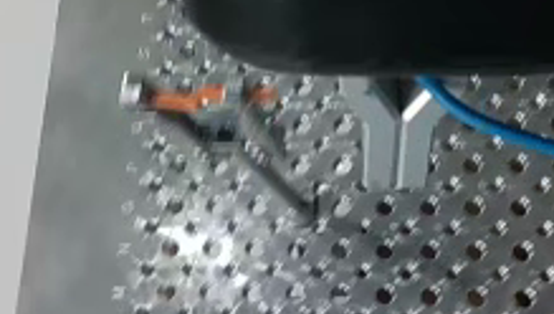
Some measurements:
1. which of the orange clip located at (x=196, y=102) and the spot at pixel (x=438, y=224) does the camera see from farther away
The spot at pixel (x=438, y=224)
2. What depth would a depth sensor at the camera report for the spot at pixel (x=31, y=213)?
38.5 cm
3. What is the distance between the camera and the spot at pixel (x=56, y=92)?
40.0 cm
